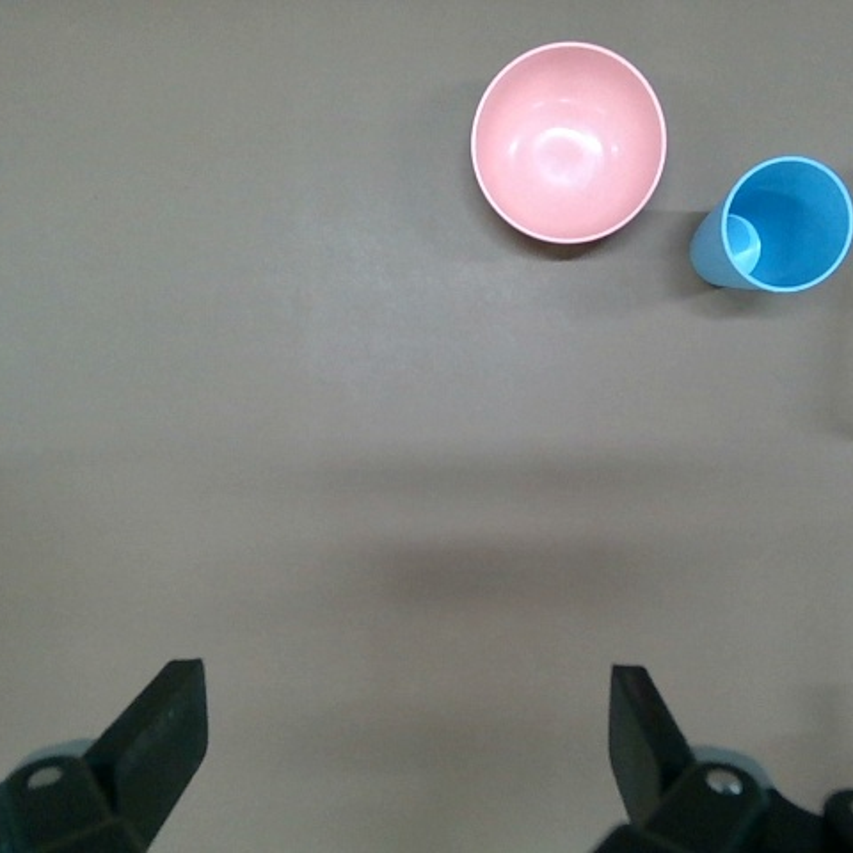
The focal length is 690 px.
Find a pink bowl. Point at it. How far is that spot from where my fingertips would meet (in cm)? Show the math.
Where the fingertips would meet: pixel (414, 679), depth ~ 16.4 cm
Pink bowl: pixel (567, 134), depth ~ 51.4 cm
Forward = object depth - fingertip depth = 51.4 - 16.4 = 35.0 cm
Right of the fingertips ~ 9.2 cm
Down from the fingertips ~ -28.1 cm
Straight-line distance = sqrt(forward**2 + right**2 + down**2) = sqrt(35.0**2 + 9.2**2 + (-28.1)**2) = 45.8 cm
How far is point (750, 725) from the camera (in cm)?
57.5
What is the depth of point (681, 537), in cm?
55.9
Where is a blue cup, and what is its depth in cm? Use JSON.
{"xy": [781, 231], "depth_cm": 50.0}
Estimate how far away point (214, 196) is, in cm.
53.5
